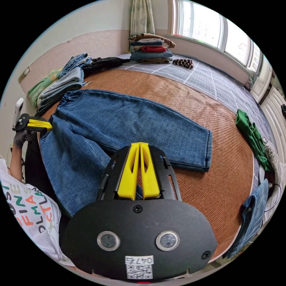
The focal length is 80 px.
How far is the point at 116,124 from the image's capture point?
0.311 meters

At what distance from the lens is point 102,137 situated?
0.267 meters

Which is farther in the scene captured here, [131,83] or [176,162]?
[131,83]

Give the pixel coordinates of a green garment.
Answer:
(251, 137)

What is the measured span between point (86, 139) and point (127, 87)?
0.424 m

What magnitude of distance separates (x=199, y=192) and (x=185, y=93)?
54.4cm

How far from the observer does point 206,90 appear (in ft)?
1.591

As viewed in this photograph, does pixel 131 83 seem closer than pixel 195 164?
No

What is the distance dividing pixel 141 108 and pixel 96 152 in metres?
0.251

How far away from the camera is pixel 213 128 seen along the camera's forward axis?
329 mm

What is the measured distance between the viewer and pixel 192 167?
9.63 inches

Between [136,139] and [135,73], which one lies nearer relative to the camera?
[136,139]

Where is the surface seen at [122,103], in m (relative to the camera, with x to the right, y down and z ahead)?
(-0.104, -0.206, 0.369)

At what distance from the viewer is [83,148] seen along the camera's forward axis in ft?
0.713

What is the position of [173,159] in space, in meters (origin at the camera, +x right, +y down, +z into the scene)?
(0.095, 0.043, 0.250)

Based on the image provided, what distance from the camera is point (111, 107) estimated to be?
359 millimetres

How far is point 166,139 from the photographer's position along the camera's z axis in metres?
0.285

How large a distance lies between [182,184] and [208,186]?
0.356 feet
